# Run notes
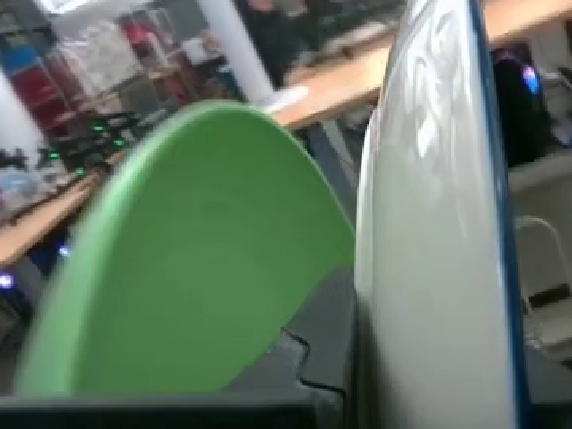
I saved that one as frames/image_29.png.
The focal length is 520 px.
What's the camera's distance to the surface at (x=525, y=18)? 5.1 ft
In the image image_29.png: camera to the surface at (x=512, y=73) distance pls 7.1 ft
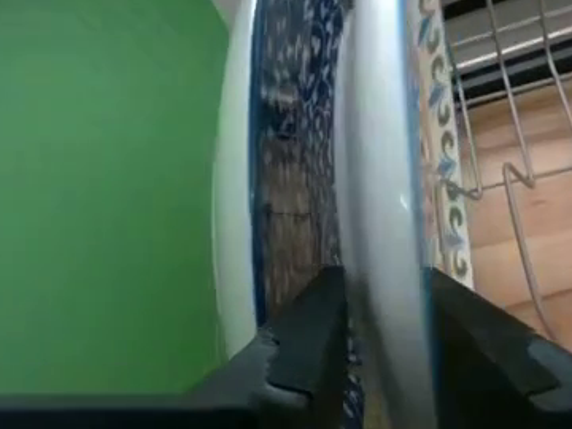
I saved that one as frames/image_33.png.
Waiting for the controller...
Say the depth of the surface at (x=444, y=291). 0.3 ft
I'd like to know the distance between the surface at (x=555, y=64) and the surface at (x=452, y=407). 0.9 ft
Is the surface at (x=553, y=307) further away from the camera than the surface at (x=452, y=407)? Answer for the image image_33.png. yes
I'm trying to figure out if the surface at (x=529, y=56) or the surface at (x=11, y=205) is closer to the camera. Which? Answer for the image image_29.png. the surface at (x=529, y=56)
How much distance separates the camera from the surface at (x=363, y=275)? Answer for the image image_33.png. 0.3 ft
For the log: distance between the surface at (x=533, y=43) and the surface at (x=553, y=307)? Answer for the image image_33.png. 0.5 ft
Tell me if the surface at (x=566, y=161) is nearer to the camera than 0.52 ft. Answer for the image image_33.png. no
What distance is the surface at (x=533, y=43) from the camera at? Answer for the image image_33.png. 1.0 ft
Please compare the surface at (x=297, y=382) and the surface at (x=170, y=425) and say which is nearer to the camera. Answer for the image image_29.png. the surface at (x=170, y=425)
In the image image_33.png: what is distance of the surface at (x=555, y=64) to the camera 1.0 ft
